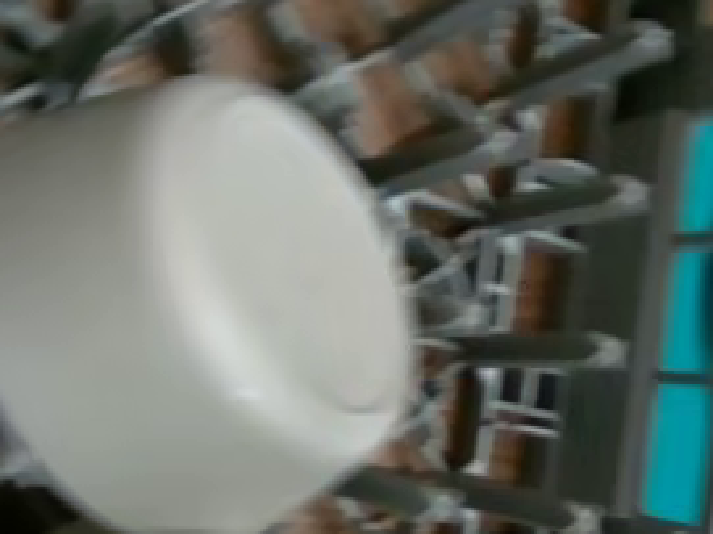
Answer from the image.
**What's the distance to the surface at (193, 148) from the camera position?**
20.4 centimeters

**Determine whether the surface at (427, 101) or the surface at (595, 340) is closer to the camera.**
the surface at (595, 340)

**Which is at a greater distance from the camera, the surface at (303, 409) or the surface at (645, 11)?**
the surface at (645, 11)

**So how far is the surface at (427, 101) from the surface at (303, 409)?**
16.8 centimeters

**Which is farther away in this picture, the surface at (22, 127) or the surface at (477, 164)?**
the surface at (477, 164)

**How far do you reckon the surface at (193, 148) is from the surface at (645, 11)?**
23.9 centimeters

